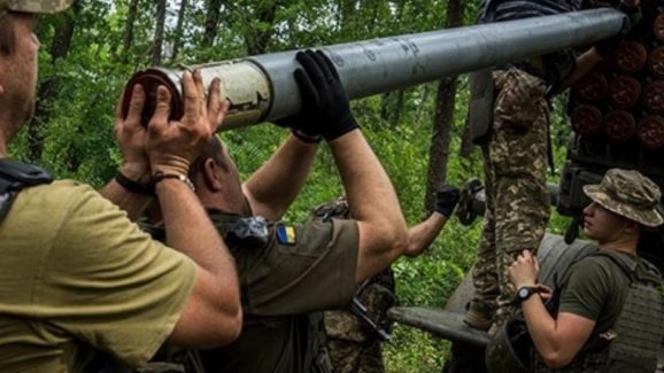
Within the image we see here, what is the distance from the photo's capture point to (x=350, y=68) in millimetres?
3066

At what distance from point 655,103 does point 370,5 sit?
1203 cm

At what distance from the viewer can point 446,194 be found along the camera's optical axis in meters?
5.78

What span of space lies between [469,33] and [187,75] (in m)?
1.67

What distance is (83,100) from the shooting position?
12.2 meters

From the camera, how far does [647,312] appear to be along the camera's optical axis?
14.2 feet

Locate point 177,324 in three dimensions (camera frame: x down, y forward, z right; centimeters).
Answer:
(29, 211, -33)

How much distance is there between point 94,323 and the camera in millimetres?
2011

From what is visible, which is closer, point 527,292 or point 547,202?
point 527,292

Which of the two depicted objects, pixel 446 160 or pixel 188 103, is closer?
pixel 188 103

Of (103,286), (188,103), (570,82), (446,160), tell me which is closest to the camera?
(103,286)

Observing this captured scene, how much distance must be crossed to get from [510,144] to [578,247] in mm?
946

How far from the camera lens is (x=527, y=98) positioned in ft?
17.7

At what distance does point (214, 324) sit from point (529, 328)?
2458 millimetres

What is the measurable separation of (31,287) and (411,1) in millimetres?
13582

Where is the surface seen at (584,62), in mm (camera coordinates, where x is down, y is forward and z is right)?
(-694, 5579, 1411)

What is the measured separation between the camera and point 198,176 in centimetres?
288

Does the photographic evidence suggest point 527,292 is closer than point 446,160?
Yes

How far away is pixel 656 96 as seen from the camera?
5.48m

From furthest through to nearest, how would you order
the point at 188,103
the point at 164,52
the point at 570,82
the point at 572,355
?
the point at 164,52
the point at 570,82
the point at 572,355
the point at 188,103

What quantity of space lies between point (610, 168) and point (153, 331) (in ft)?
13.8

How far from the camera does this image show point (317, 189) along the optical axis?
554 inches

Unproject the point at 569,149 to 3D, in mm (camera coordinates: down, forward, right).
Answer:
(-218, 5904, 1406)
